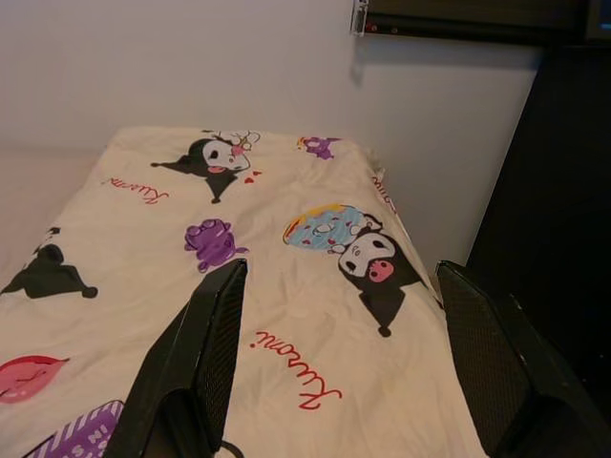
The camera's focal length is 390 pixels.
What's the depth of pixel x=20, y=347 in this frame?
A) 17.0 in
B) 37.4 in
A) 17.0 in
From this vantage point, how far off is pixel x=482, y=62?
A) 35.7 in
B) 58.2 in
A) 35.7 in
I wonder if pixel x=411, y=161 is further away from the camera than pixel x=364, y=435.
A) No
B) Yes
B) Yes
